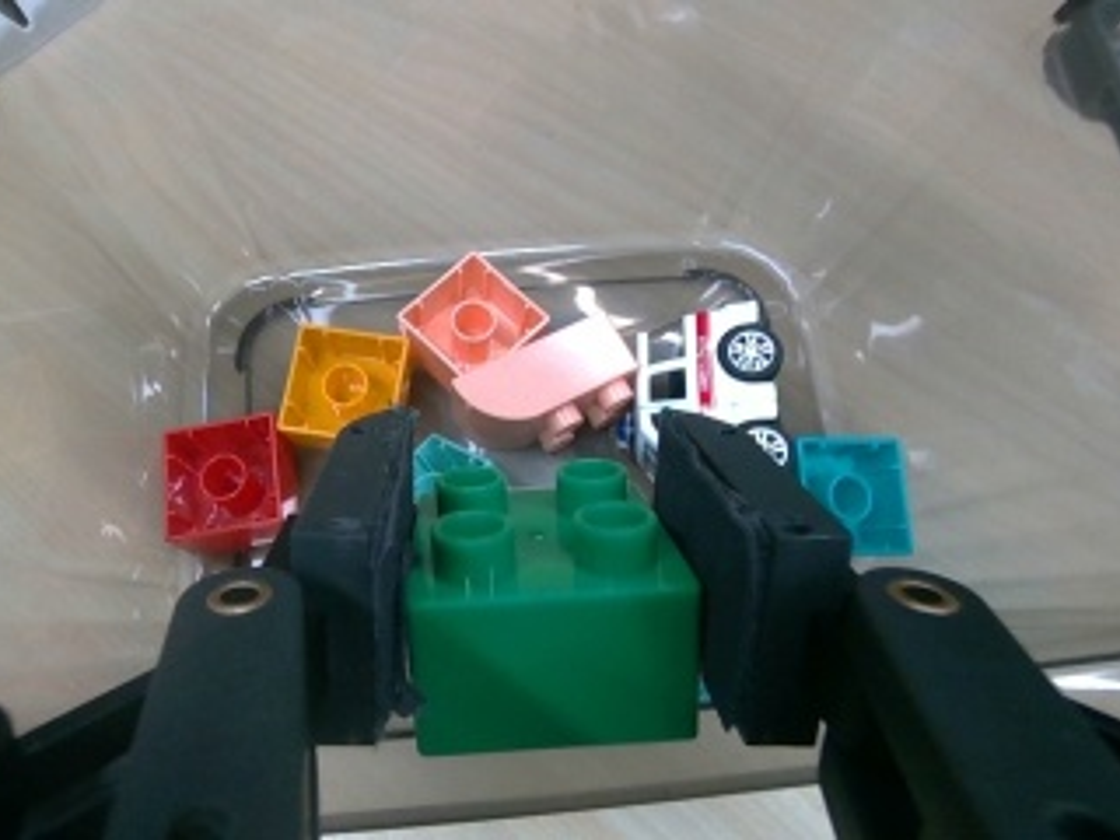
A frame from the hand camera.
width across the red block at (x=229, y=481)	3.5 centimetres
the yellow block at (x=344, y=379) camera distance	22.0 centimetres
the teal block at (x=852, y=491) / the red block at (x=229, y=481) distance	17.1 centimetres
the white toy car at (x=708, y=365) ↔ the yellow block at (x=344, y=379) distance	10.1 centimetres
farther of the red block at (x=229, y=481) and the green block at (x=554, y=621)	The red block
depth at the white toy car at (x=708, y=365)	20.1 centimetres
